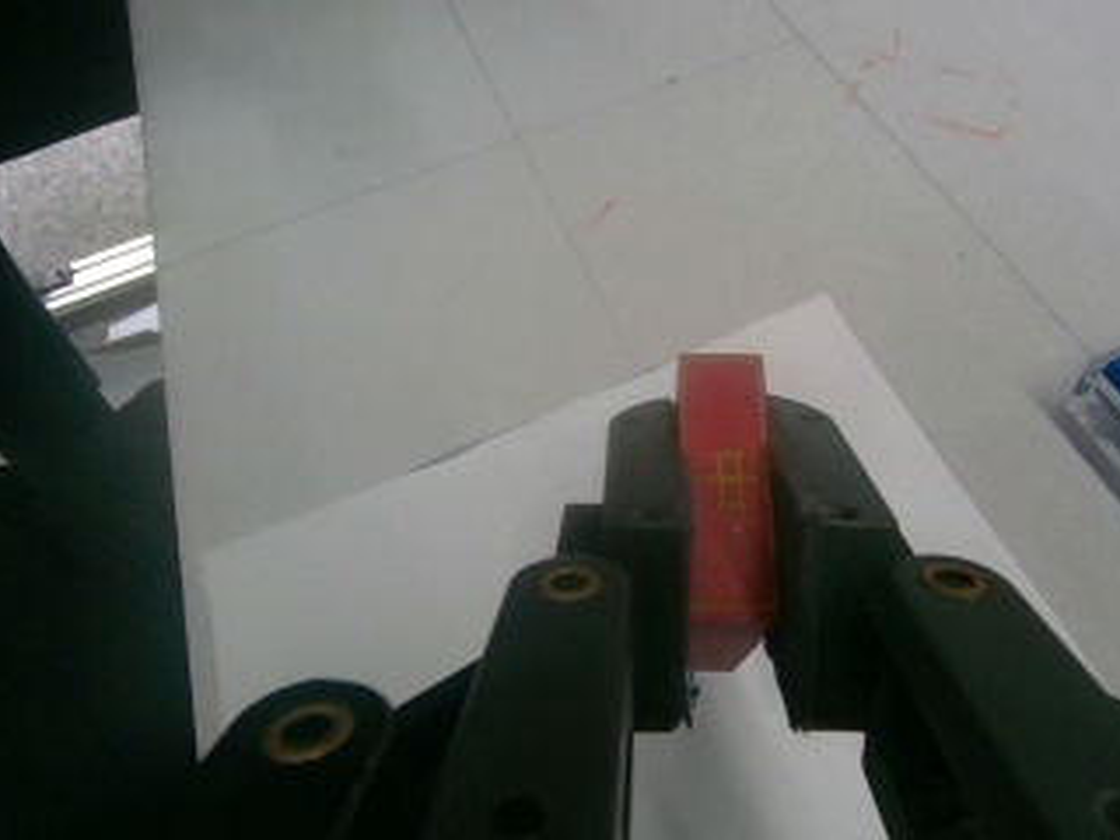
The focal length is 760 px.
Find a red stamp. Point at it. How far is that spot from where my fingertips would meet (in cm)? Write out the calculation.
Where the fingertips would meet: at (706, 463), depth ≈ 11.2 cm
Red stamp: at (726, 509), depth ≈ 9.0 cm
Forward = object depth - fingertip depth = 9.0 - 11.2 = -2.2 cm
Right of the fingertips ≈ 0.1 cm
Down from the fingertips ≈ 0.4 cm
Straight-line distance = √(forward² + right² + down²) = √((-2.2)² + 0.1² + 0.4²) = 2.2 cm
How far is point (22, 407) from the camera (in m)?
0.356
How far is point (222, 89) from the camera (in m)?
0.244
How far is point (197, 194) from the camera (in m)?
0.220
